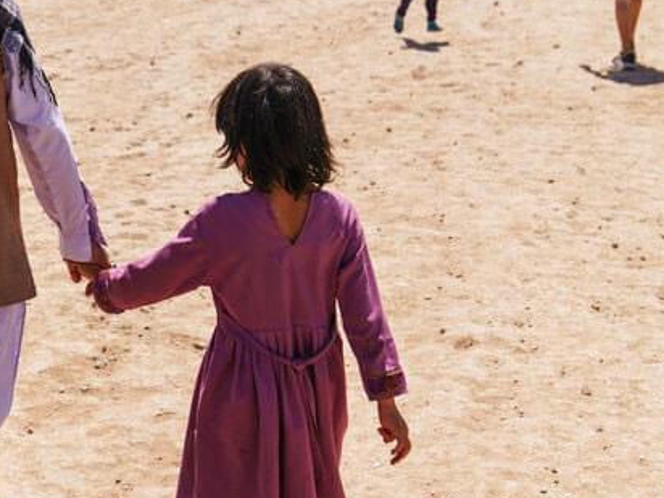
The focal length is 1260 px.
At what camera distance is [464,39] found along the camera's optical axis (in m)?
11.9

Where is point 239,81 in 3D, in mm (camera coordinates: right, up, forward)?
(-206, 373, 2772)

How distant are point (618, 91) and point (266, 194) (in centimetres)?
747

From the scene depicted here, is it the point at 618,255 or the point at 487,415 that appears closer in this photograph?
the point at 487,415

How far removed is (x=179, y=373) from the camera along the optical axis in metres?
5.09

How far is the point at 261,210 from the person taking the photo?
2.80 meters

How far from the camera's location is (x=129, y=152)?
27.0 ft

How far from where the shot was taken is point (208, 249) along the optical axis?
2.81m

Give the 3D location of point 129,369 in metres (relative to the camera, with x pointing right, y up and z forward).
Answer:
(-0.83, -0.49, 5.10)

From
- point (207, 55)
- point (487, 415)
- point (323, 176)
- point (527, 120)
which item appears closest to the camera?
point (323, 176)

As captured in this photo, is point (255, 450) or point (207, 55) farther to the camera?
point (207, 55)

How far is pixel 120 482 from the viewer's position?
424cm

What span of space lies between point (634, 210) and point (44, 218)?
3.30m

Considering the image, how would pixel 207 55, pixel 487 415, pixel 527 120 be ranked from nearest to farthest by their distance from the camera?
pixel 487 415
pixel 527 120
pixel 207 55

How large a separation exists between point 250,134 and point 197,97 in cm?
711

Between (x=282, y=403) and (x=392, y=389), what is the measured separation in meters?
0.26

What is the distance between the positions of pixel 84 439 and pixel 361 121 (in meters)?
4.89

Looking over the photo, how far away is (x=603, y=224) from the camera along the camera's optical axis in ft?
22.6

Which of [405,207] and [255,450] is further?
[405,207]

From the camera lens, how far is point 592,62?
10.8m

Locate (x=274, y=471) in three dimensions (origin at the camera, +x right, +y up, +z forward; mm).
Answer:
(-134, -509, 2912)

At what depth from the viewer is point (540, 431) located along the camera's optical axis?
15.3 ft

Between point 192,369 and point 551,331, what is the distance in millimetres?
1574
